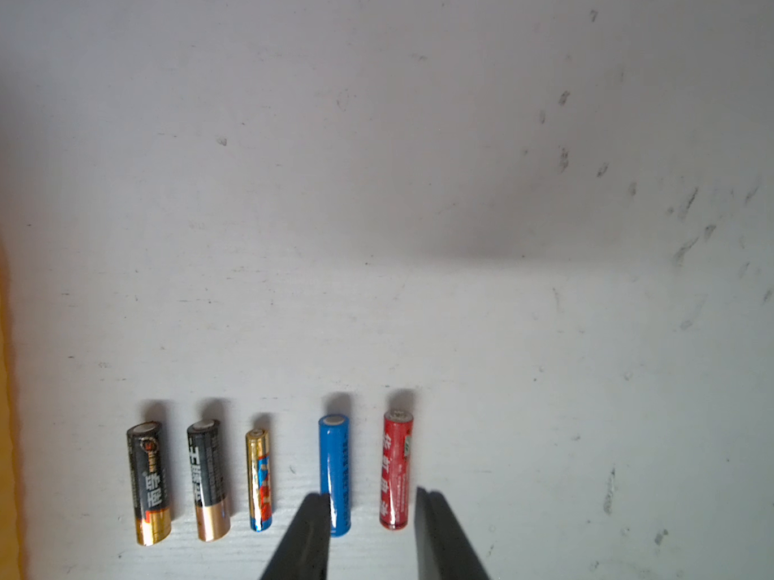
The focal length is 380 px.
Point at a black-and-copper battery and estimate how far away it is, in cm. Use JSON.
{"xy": [144, 435], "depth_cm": 16.4}
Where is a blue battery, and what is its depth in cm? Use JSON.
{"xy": [332, 423], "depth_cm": 16.5}
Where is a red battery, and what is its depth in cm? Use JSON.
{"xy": [396, 419], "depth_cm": 16.6}
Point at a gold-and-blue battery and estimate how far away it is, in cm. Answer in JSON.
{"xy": [257, 440], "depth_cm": 16.8}
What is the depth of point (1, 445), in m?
0.163
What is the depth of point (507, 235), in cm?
16.9
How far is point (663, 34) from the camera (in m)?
0.162
